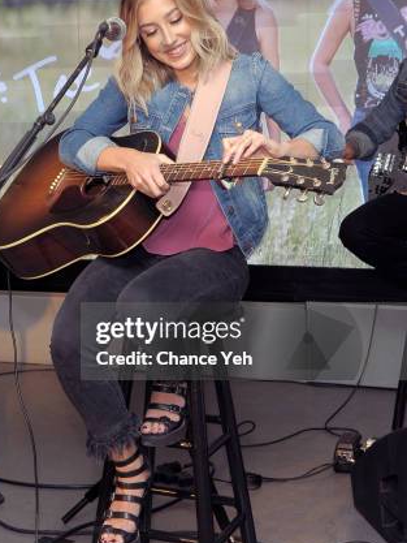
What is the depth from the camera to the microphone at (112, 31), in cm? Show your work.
Edge pixels: (99, 26), (126, 26)
Actual size across the view ≈ 6.3 cm
Apparent size = 126 - 99 = 27 px
Focal length ≈ 920 px
Depth = focal length * actual size / apparent size = 920 * 6.3 / 27 = 214.7 cm
